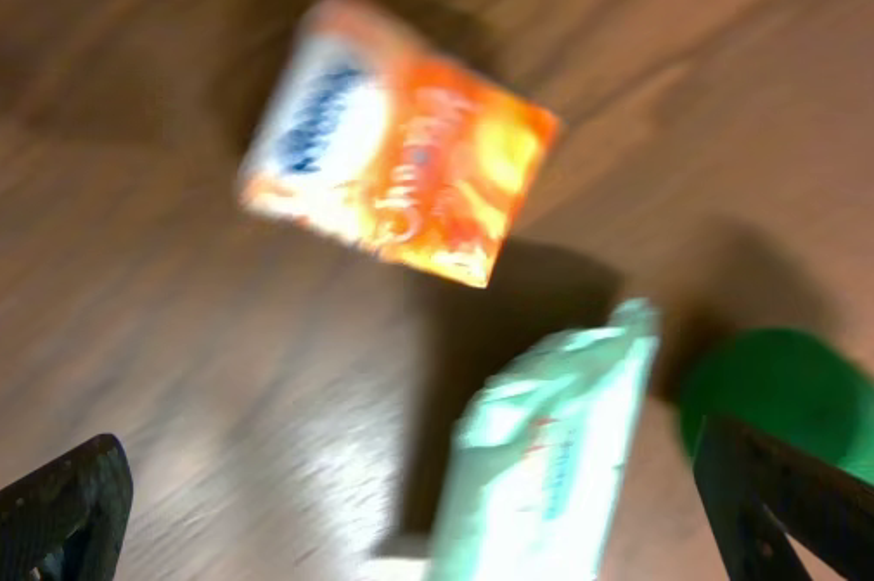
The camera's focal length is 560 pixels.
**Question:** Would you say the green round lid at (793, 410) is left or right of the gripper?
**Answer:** right

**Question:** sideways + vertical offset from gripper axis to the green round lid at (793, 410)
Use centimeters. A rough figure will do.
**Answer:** right by 13 centimeters, then down by 5 centimeters

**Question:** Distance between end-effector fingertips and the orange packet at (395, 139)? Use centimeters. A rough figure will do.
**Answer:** 8 centimeters

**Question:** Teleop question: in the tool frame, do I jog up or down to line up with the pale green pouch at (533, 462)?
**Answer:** down

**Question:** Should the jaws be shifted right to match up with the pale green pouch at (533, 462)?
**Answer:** yes

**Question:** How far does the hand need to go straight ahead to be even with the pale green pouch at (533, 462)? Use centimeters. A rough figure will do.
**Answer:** 6 centimeters

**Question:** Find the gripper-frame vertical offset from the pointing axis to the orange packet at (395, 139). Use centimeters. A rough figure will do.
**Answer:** up by 4 centimeters

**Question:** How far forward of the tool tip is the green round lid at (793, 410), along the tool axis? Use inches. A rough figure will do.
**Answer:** 3 inches

